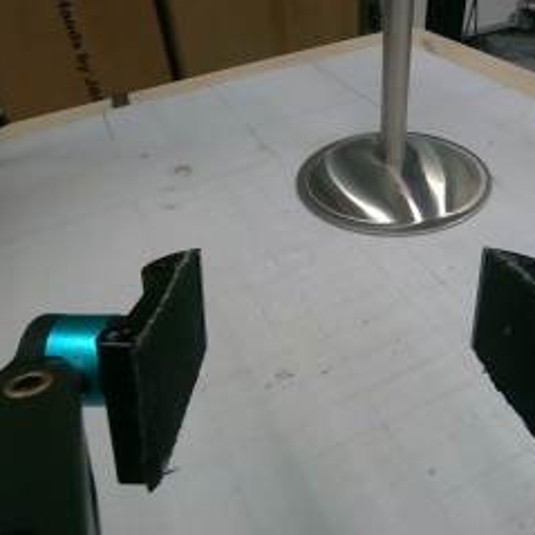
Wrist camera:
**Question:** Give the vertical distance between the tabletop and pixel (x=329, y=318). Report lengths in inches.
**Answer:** 0.0 inches

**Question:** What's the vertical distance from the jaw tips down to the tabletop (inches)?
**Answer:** 4.9 inches

